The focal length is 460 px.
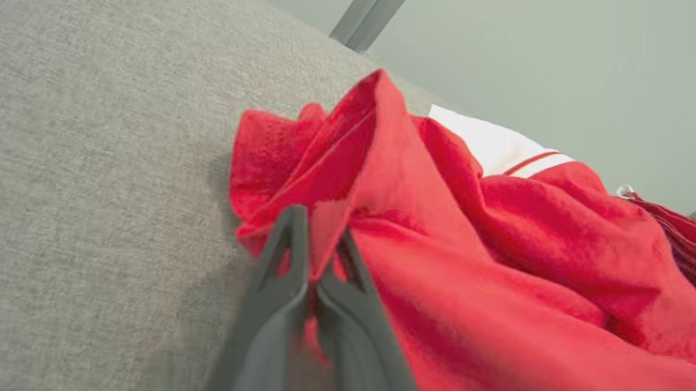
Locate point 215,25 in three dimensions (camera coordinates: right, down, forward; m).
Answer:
(-0.070, -0.090, 0.239)

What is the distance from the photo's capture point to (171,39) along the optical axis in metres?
0.208

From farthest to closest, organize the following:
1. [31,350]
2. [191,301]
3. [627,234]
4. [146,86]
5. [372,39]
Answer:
[372,39], [627,234], [146,86], [191,301], [31,350]

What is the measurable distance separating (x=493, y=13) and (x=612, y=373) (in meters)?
0.583

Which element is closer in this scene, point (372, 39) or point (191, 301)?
point (191, 301)

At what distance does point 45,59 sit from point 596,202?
0.253 m

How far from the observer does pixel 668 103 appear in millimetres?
785

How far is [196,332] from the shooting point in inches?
5.17

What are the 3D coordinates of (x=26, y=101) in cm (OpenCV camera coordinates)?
(-10.6, -3.1, 14.1)

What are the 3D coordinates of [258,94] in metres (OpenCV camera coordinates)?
(-0.044, -0.049, 0.222)

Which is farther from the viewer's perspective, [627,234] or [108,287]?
[627,234]

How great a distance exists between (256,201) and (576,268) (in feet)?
0.496

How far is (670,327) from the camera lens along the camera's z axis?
0.230m

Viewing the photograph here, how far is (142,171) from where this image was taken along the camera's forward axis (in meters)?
0.153

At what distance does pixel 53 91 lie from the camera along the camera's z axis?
5.88 inches

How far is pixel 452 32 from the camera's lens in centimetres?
67.3

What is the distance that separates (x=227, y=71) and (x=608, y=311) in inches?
8.45

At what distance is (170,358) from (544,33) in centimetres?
70.3

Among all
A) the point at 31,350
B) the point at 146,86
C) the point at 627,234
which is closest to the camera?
the point at 31,350

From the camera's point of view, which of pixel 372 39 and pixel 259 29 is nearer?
pixel 259 29

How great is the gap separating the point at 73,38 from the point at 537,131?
767 mm

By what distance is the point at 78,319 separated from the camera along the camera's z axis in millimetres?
113

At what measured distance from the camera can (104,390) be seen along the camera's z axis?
108 millimetres
